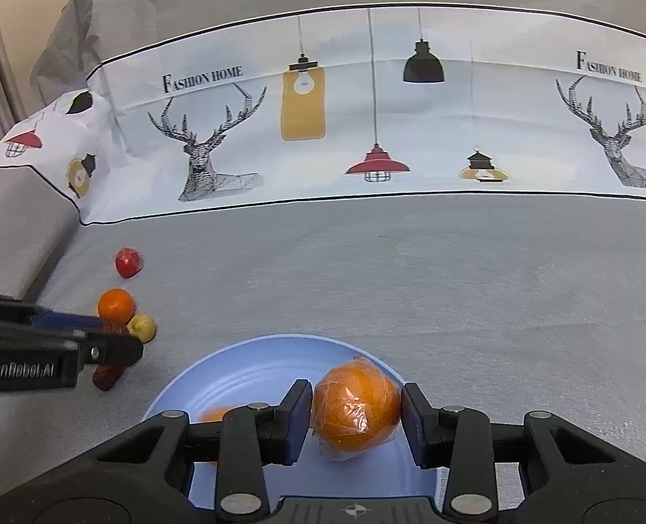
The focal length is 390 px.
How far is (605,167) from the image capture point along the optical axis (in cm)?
45.3

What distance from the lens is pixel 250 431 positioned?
0.08m

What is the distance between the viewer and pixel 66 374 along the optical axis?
0.446ft

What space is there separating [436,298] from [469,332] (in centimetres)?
4.6

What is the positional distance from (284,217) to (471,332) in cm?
25.4

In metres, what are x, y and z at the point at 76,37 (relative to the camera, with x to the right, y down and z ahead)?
(-0.493, -0.453, 0.560)

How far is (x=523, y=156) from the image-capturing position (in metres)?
0.49

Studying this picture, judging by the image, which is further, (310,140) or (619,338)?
(310,140)

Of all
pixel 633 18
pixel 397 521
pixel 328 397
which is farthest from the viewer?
pixel 633 18

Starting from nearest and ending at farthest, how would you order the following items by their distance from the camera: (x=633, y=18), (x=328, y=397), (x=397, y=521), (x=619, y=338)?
(x=397, y=521), (x=328, y=397), (x=619, y=338), (x=633, y=18)

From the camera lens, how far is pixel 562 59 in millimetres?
443

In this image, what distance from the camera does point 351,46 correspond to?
0.50m

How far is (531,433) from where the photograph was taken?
75 millimetres

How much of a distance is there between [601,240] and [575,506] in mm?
407

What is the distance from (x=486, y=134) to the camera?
501 mm

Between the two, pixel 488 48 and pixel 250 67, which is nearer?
pixel 488 48

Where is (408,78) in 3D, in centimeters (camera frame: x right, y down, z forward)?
(11.4, -26.0, 49.6)

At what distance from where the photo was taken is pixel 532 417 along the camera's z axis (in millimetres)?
82

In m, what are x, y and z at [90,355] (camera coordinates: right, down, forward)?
(-0.120, 0.044, 0.171)

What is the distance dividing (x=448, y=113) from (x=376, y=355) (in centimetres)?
37.8

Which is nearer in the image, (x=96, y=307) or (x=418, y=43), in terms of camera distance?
(x=96, y=307)

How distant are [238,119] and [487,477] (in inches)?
22.63

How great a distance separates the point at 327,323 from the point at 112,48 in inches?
22.53
